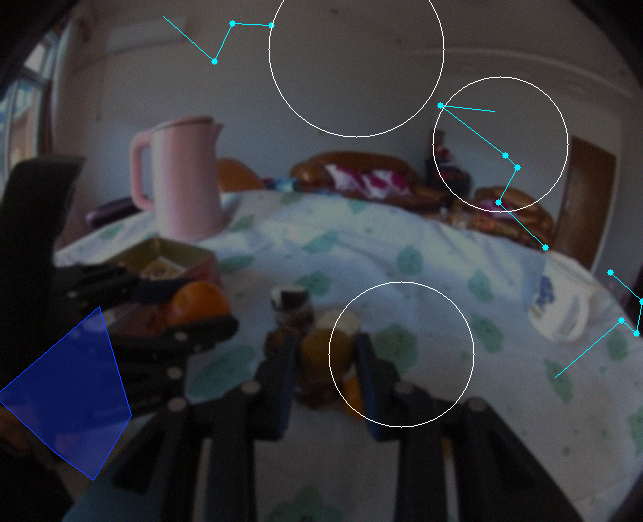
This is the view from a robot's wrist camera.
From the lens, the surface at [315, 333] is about 11.6 centimetres away.
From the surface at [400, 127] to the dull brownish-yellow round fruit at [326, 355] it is 417.9 centimetres.
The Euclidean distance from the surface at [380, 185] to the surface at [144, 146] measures 260.1 centimetres.
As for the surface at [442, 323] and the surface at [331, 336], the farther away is the surface at [442, 323].
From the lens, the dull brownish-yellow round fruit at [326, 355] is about 10.8 centimetres away.
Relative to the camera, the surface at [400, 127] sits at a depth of 328.6 centimetres.
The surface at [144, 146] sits 32.8 centimetres from the camera.
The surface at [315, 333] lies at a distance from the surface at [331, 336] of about 0.8 centimetres.
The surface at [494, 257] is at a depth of 33.1 centimetres.
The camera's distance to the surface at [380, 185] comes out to 260.9 centimetres.
